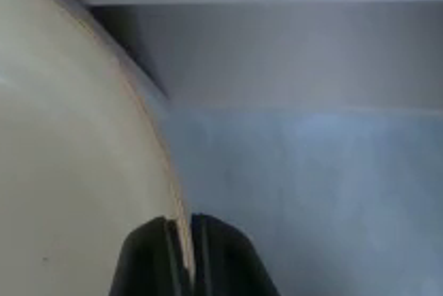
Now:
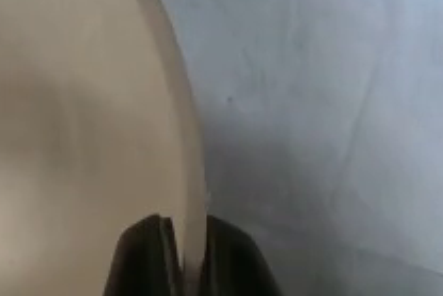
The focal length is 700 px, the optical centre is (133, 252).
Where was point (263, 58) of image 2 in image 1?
[203, 194]
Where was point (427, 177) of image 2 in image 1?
[331, 257]
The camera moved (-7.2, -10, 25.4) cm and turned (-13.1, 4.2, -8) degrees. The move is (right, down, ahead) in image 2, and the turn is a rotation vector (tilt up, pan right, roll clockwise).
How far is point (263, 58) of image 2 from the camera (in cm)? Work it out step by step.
Match in image 1: (203, 194)
Lens distortion: small
Without the rotation = (203, 194) rotated by (13.1, -4.2, 8) degrees = (173, 35)
Shift in x = 173 − 263 = -90 px
Pixels from centre = 173 − 133 = 40 px
Depth = (focal length × move right − pixels from centre × move ahead) / shift = (700 × (-7.2) − 40 × 25.4) / (-90) = (-5040 − 1016) / (-90) = -6056 / (-90) = 67.3 cm
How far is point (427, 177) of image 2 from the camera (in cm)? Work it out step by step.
Match in image 1: (331, 257)
Lens distortion: small
Without the rotation = (331, 257) rotated by (13.1, -4.2, 8) degrees = (289, 121)
Shift in x = 289 − 427 = -138 px
Pixels from centre = 289 − 133 = 156 px
Depth = (focal length × move right − pixels from centre × move ahead) / shift = (700 × (-7.2) − 156 × 25.4) / (-138) = (-5040 − 3962.4) / (-138) = -9002.4 / (-138) = 65.2 cm
